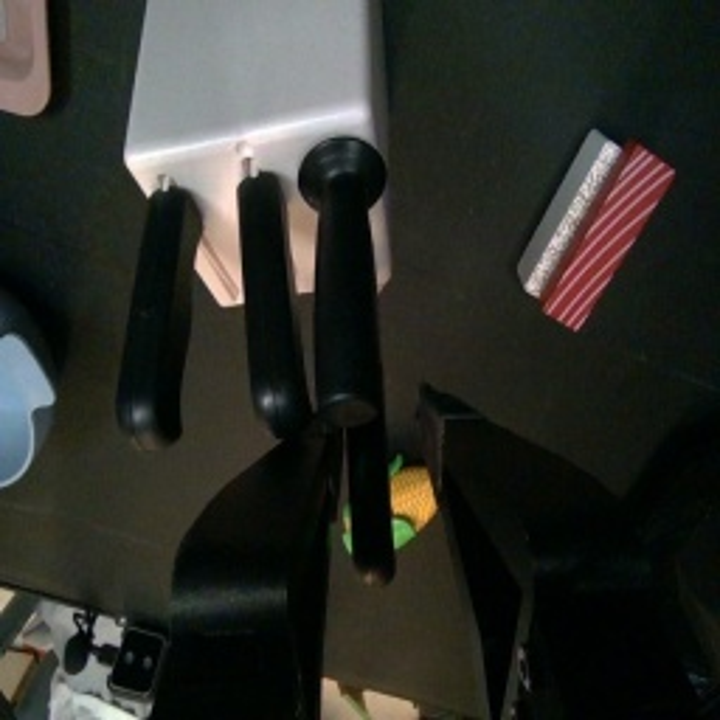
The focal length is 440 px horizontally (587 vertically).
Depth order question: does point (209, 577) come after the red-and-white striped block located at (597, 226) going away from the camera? no
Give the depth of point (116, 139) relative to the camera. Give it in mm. 246 millimeters
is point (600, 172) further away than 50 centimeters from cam no
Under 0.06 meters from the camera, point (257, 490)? no
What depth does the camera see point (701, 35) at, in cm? 21 centimeters
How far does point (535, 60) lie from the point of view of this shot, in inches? 9 inches
